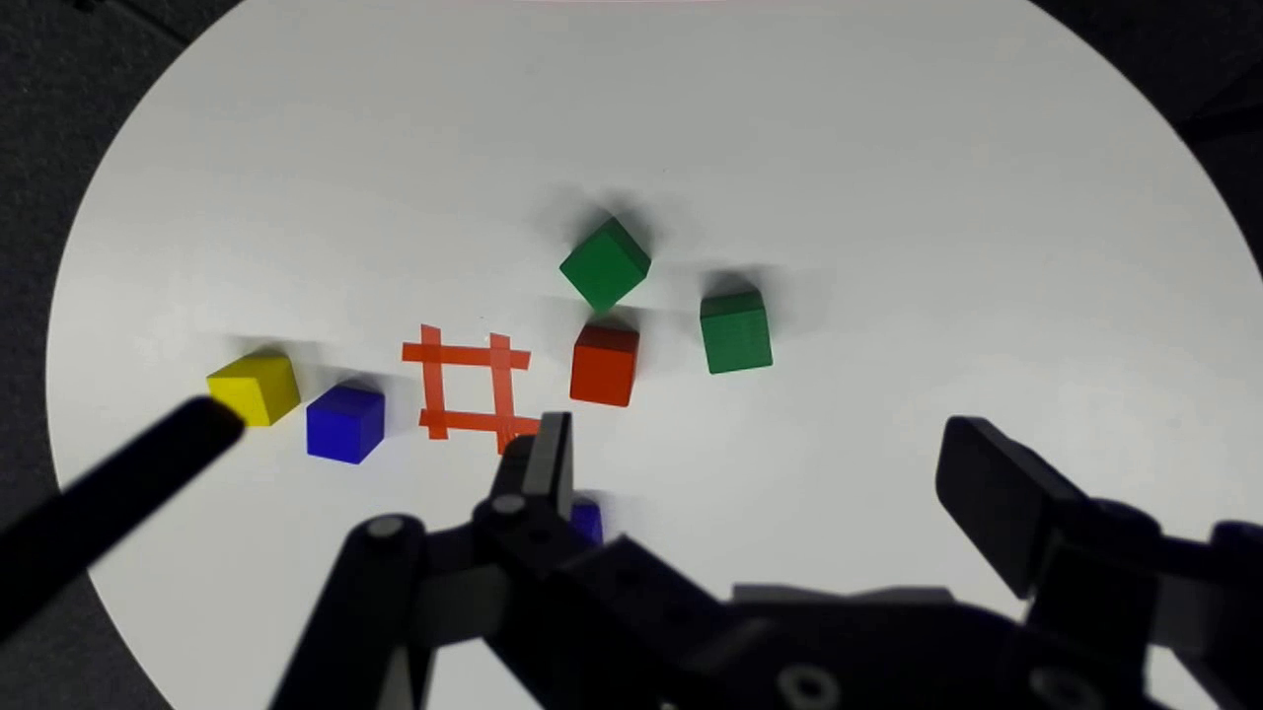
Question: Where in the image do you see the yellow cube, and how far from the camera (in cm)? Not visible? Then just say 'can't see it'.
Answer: (x=253, y=387), 59 cm

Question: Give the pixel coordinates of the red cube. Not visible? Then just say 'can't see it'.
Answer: (x=603, y=364)

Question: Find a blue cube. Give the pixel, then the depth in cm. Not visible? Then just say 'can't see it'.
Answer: (x=345, y=423), 59 cm

